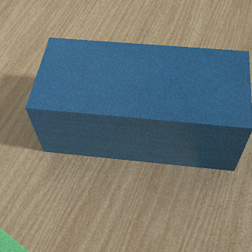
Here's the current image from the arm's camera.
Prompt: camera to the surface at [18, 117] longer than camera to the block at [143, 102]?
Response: Yep.

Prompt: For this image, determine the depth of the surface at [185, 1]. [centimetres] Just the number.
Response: 30.3

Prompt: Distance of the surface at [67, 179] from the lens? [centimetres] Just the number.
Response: 22.0

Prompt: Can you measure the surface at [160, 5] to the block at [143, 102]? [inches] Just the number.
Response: 5.4

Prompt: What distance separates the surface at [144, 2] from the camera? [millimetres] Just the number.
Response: 304

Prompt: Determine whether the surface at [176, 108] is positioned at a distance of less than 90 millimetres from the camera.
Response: Nope.

